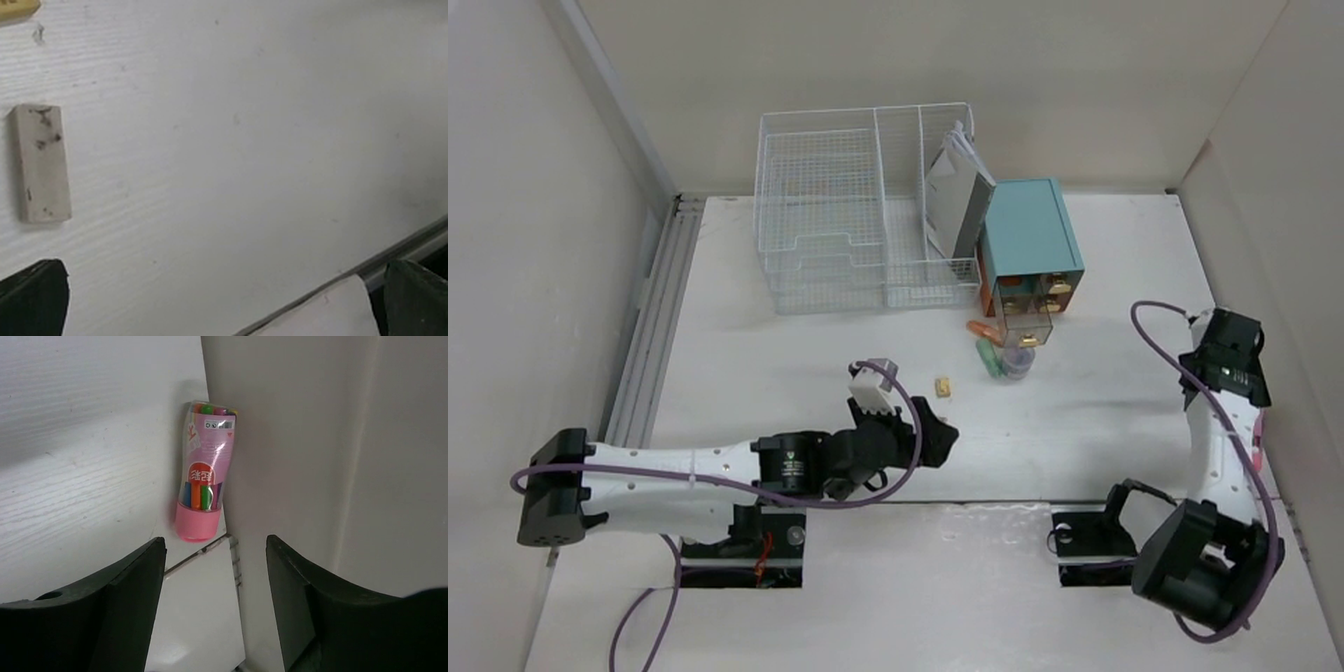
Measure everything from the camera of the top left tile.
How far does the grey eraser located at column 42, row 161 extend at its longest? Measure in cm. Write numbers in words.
five centimetres
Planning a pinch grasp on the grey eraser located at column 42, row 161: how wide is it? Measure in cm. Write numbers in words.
two centimetres
